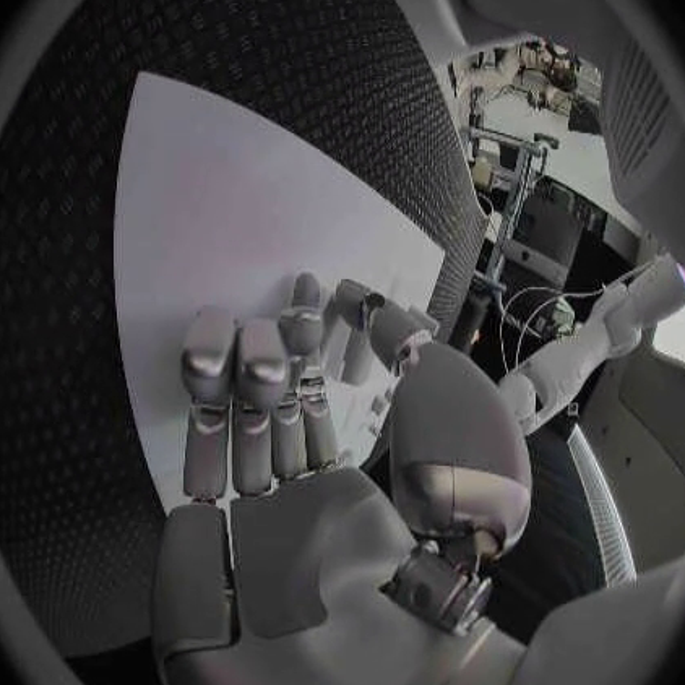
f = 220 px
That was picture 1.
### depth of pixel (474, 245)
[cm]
Around 50.6 cm

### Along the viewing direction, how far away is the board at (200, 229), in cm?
Around 8.0 cm

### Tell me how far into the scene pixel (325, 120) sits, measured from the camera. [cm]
Around 10.2 cm

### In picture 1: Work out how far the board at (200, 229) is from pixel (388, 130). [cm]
Around 14.9 cm

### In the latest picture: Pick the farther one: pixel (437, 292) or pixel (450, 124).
Pixel (437, 292)

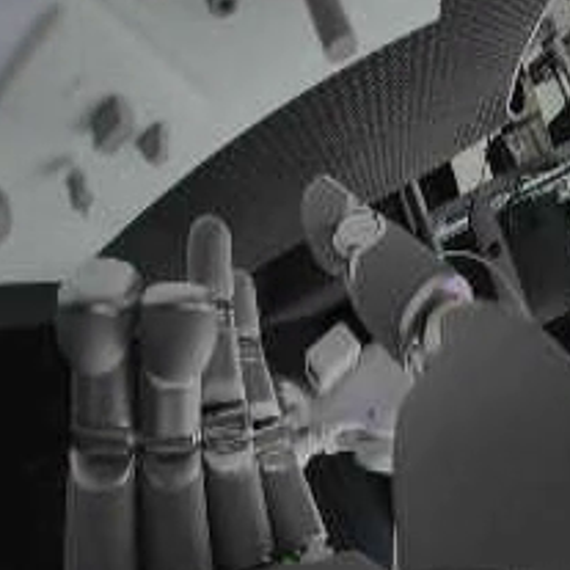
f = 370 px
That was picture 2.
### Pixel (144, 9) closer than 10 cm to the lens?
No

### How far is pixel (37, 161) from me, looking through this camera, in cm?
Around 18.8 cm

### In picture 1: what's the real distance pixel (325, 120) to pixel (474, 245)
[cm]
Around 55.6 cm

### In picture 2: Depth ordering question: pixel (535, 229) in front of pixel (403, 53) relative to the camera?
No

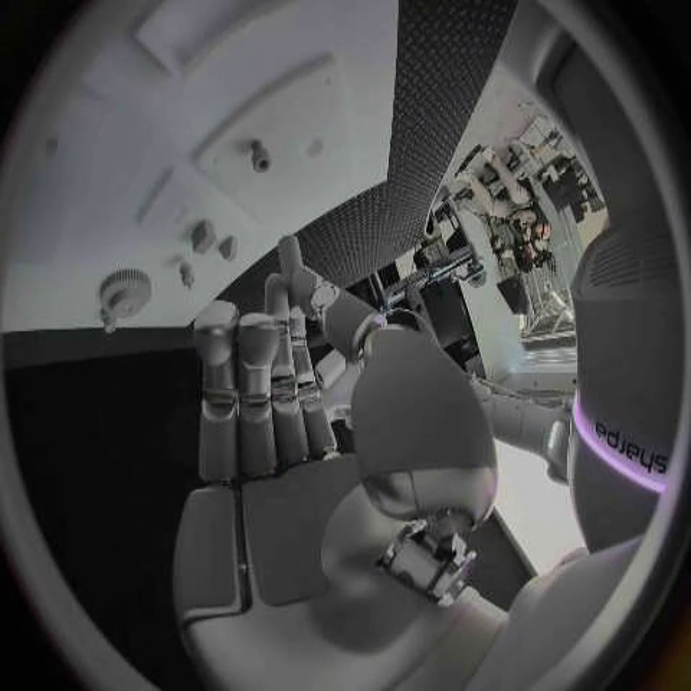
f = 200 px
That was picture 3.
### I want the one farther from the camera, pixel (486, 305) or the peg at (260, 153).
Pixel (486, 305)

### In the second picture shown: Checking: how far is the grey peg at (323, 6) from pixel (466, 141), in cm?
Around 49.2 cm

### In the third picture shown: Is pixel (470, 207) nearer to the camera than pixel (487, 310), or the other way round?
Pixel (470, 207)

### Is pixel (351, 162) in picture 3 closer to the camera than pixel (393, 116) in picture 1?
No

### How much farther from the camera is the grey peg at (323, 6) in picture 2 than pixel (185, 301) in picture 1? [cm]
6.4 cm

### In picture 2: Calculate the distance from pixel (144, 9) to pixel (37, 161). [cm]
Around 9.8 cm

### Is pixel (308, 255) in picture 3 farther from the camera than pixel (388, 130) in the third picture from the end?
Yes

